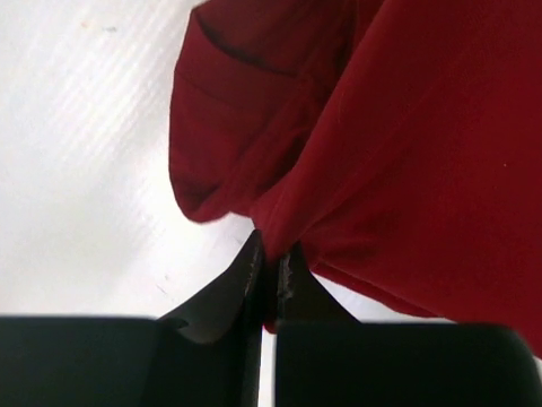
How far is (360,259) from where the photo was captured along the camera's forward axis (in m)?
0.194

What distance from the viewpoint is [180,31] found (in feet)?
0.656

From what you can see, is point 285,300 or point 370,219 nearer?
point 285,300

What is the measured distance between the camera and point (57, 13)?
0.654ft

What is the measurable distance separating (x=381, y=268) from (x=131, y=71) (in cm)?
14.6

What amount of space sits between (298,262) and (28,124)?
17.1 cm

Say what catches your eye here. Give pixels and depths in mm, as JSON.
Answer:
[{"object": "dark red shirt", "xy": [473, 119], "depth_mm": 184}]

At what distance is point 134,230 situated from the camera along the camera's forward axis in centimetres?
23.9

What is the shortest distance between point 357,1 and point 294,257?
12.8 centimetres

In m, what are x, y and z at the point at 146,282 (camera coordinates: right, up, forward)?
(-0.069, -0.043, 0.251)

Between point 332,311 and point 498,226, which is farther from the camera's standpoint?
point 498,226

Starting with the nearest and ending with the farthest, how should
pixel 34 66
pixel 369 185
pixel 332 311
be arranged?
pixel 332 311
pixel 369 185
pixel 34 66

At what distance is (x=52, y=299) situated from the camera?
10.14 inches

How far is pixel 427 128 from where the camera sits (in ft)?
0.598

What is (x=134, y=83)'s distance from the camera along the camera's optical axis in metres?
0.210

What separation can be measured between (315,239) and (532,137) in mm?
105

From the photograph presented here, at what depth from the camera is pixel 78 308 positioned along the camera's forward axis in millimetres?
259

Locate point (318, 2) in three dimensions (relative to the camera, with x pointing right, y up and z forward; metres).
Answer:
(0.021, 0.089, 0.192)
